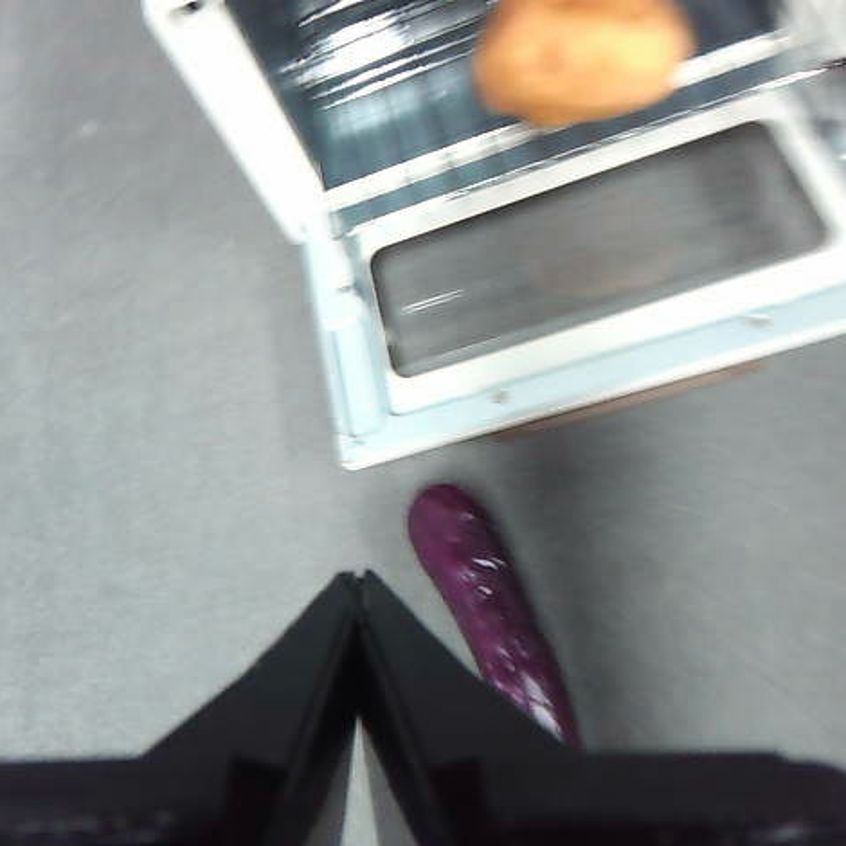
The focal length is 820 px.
Question: Where would you grab the potato, its left or right side, to pull it out toward the nearest side edge of the image?
Answer: right

Question: Nudging the purple eggplant sideways with fingers on its right side in the camera's view: away from the gripper or toward the gripper?
Answer: toward the gripper

Question: Answer false or true: in the wrist camera view, the gripper is to the right of the potato.
Answer: false

Question: In pixel coordinates with the origin at the top-left and y increasing downward, which has the smaller y value: the purple eggplant or the potato?
Answer: the potato

